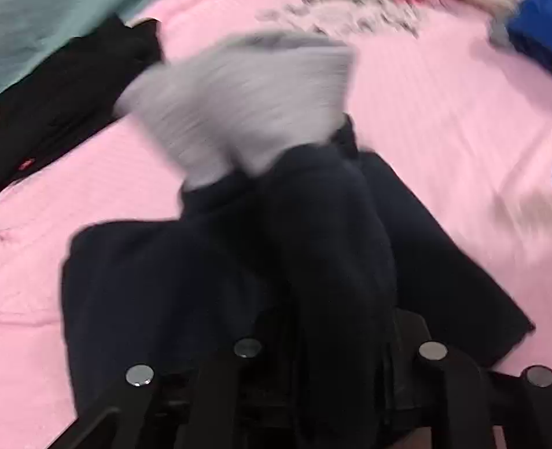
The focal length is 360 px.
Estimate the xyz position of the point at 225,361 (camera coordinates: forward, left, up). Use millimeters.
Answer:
(79, 13, -32)

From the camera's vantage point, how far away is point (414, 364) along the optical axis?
0.246 feet

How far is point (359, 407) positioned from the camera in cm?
7.8

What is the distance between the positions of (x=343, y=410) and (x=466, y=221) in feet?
0.510

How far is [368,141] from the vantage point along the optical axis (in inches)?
10.06

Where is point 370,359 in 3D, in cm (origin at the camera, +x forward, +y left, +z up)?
(7.9, -2.1, -3.3)

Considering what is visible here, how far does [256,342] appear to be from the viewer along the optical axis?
0.087 meters

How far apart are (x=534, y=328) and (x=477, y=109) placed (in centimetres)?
19.8

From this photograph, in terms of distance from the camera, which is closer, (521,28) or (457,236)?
(457,236)

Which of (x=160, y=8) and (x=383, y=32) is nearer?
(x=383, y=32)

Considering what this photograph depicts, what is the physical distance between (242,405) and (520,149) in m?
0.252

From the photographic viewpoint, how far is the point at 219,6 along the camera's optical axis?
46.8cm

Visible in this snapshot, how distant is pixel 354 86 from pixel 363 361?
0.283 metres

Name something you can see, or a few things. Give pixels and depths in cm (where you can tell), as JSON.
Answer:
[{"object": "grey ribbed band", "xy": [245, 108]}, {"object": "folded black garment", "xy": [66, 108], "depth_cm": 34.6}, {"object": "pink bedspread", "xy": [511, 112], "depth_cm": 23.9}, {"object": "dark navy pants", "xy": [292, 263]}]

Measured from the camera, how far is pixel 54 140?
0.348m

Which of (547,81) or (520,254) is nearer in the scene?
(520,254)

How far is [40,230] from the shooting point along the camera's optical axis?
0.962 feet

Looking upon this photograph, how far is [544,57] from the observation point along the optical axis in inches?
10.47
